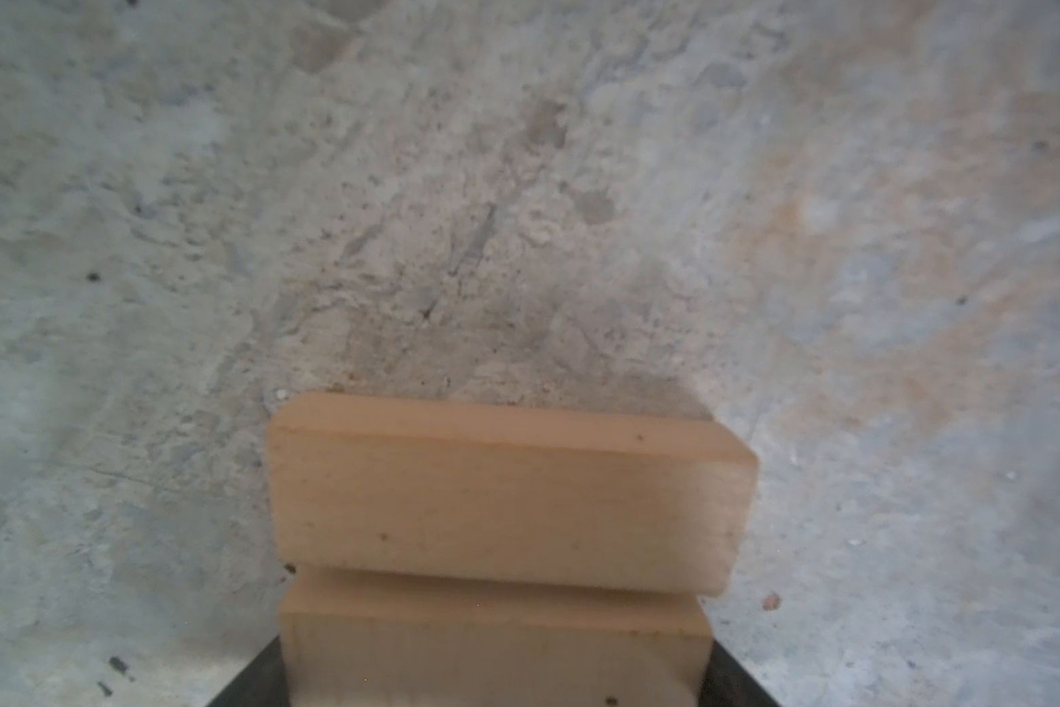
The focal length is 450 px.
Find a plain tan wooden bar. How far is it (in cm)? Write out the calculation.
Position in the image: (402, 648)
Endpoints: (281, 641), (705, 665)
Size in pixels = sqrt((705 - 281)^2 + (665 - 641)^2) = 425 px
Real size: about 7.1 cm
Distance = focal length * real size / size in pixels = 450 * 7.1 / 425 = 7.5 cm
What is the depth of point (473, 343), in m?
0.08
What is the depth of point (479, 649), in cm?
7.5
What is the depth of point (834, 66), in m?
0.06
